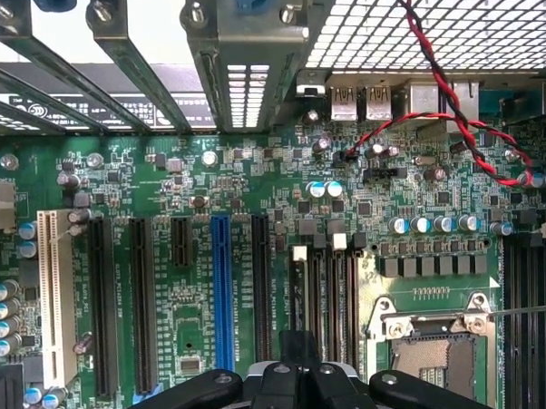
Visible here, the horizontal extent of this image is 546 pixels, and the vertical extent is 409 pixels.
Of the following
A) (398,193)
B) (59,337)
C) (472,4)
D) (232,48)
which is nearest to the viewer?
(232,48)

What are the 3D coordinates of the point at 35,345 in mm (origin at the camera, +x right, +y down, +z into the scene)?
(-124, 74, 182)

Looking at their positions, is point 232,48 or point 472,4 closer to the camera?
point 232,48

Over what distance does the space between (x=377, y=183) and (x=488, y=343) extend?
0.11 meters

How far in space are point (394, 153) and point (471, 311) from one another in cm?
10.2

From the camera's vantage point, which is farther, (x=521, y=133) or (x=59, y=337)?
(x=521, y=133)

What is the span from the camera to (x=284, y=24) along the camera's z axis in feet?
0.27

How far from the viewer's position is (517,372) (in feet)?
0.67

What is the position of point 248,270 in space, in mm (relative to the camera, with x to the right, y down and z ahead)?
(-13, 36, 193)

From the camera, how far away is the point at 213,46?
0.09 meters

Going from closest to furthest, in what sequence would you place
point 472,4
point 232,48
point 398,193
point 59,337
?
point 232,48 → point 472,4 → point 59,337 → point 398,193

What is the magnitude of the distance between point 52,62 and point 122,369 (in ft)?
0.52

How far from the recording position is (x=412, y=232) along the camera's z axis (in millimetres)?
201

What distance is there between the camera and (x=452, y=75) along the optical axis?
0.17m

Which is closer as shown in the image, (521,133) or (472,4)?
(472,4)

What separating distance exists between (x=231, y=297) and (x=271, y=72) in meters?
0.12

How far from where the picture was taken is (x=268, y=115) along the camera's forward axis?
0.16 metres

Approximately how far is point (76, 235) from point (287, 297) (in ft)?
0.38

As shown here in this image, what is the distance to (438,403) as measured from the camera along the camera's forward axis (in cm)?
8.2

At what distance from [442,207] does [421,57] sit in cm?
9.0

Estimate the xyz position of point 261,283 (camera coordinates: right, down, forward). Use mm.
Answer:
(-6, 41, 187)

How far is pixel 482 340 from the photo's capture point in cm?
20.5

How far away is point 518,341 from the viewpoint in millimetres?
204
